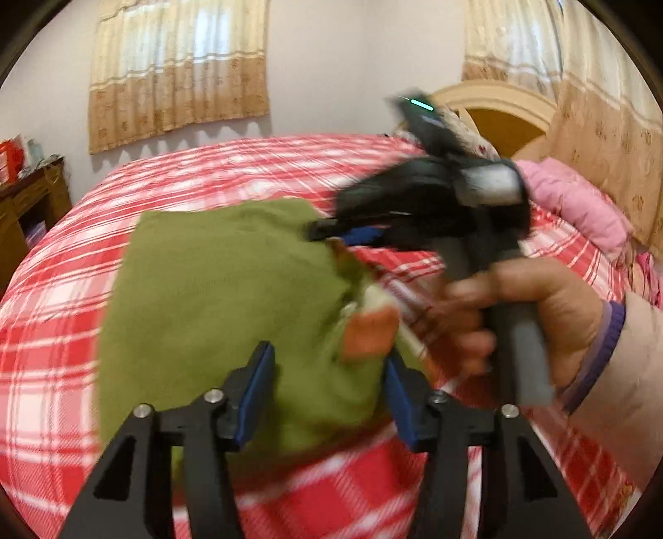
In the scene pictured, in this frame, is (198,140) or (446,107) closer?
(446,107)

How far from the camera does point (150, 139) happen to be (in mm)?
1402

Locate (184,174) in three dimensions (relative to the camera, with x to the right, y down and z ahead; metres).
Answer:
(-0.391, -0.303, 0.590)

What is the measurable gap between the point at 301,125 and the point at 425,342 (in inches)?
87.65

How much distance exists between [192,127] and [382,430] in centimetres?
217.4

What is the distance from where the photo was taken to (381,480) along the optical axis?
0.102m

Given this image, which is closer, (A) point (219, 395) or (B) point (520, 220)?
(A) point (219, 395)

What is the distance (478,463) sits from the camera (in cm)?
10.3

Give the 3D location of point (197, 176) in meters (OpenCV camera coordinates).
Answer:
(-0.331, -0.277, 0.563)

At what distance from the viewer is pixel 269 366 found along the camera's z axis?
10.8 cm

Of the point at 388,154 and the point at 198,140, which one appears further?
the point at 198,140

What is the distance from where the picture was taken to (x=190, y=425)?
0.060 metres

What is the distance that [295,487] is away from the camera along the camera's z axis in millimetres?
98

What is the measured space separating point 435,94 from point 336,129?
3.300 ft

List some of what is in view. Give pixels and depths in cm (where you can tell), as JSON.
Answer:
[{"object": "red plaid bed", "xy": [62, 332]}, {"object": "wooden headboard", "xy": [510, 120], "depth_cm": 88.1}, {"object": "pink quilt", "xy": [580, 207]}, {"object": "small green knitted sweater", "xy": [224, 290]}]

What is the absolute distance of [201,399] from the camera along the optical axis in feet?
0.239

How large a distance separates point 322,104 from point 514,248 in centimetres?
231.5

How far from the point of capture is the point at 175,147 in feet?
5.089
